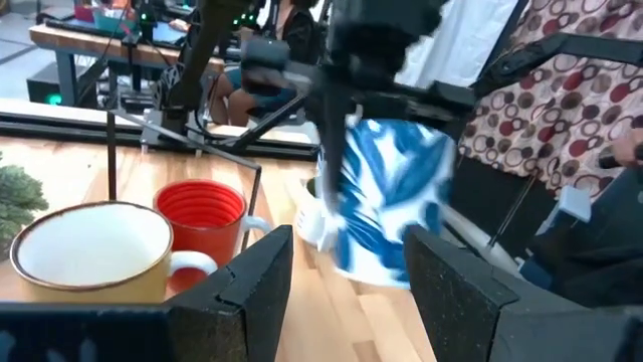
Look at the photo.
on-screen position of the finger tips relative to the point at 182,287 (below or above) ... above
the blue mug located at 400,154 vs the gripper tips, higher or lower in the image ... higher
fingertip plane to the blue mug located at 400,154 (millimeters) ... 112
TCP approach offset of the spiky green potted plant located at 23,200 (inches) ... 9
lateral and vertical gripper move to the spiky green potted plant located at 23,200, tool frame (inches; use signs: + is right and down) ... (-13, +3)
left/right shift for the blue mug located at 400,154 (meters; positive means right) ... +0.04
